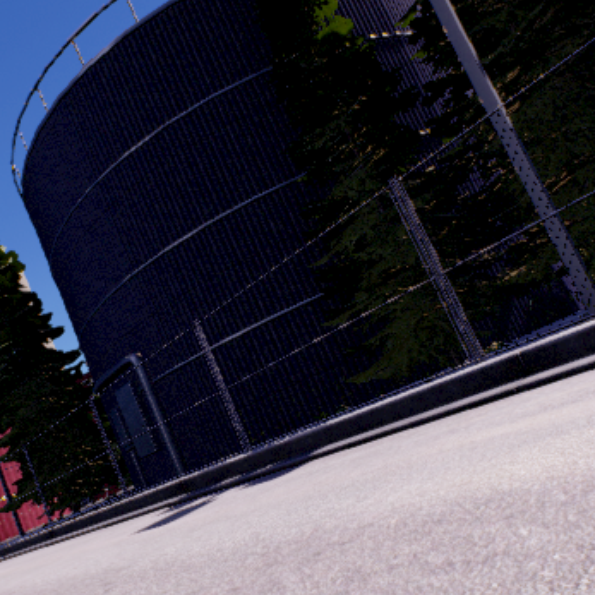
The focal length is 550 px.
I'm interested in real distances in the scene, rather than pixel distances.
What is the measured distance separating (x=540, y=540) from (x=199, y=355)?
14.1m

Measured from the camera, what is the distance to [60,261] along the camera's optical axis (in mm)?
18738

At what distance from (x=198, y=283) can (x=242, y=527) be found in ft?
40.3

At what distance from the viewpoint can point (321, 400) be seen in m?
14.0

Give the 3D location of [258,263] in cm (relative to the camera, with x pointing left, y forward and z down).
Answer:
(113, 1479, -85)

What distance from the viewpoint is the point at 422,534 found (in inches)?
69.3

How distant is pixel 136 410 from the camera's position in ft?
52.9

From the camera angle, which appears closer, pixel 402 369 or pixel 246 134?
pixel 402 369

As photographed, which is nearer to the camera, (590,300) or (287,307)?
(590,300)

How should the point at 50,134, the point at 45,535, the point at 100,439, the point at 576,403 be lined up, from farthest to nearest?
the point at 100,439
the point at 50,134
the point at 45,535
the point at 576,403

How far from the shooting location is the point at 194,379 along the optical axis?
15.1 metres

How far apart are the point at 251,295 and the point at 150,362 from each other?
3.92 m

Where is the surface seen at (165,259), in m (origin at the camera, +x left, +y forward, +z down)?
(3.81, 15.50, -1.03)

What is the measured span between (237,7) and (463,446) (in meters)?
15.9

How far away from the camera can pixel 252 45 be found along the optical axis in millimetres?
15928

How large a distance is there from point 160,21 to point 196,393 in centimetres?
1047

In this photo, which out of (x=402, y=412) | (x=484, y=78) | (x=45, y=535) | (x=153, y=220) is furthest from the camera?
(x=153, y=220)

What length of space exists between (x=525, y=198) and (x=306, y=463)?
879 cm

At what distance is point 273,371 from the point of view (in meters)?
14.3

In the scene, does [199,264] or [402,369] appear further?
[199,264]

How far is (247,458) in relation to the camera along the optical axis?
677cm

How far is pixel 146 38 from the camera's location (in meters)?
16.2

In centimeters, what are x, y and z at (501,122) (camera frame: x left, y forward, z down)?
(-277, 859, -237)
